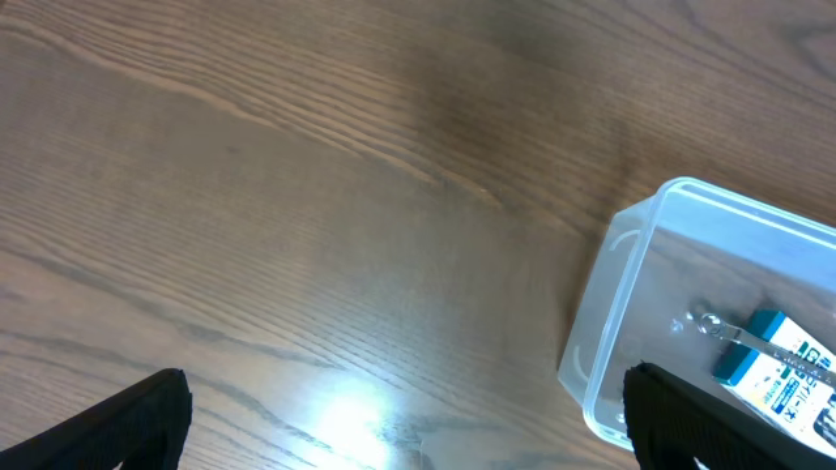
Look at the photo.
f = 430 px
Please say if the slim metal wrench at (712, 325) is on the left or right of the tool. I'd say right.
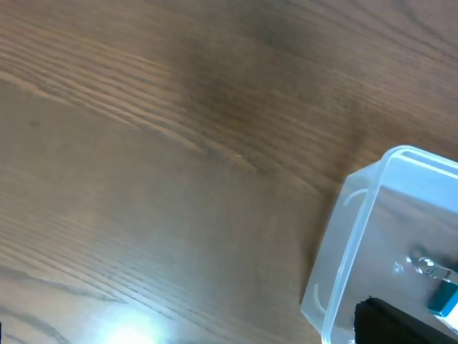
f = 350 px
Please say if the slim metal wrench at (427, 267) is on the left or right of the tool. I'd say right.
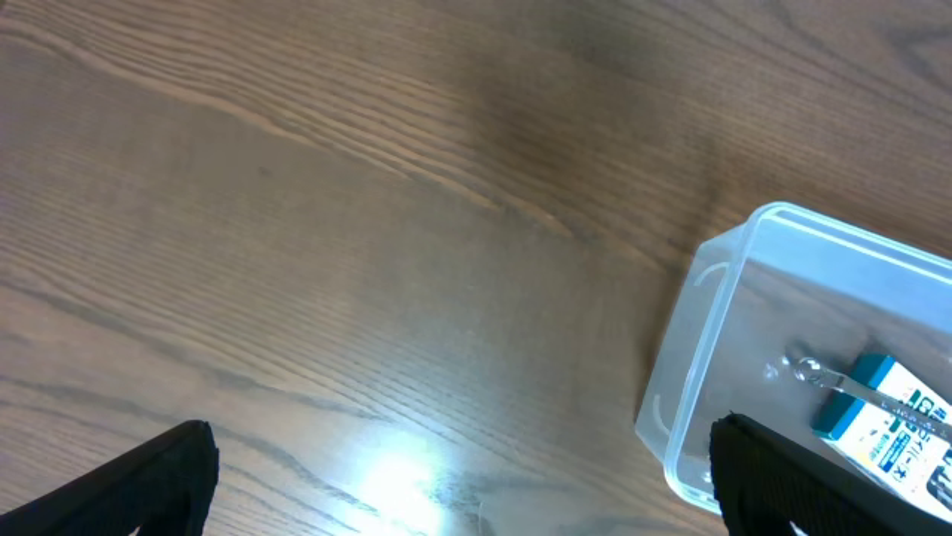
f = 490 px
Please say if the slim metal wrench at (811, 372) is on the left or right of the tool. I'd say right.
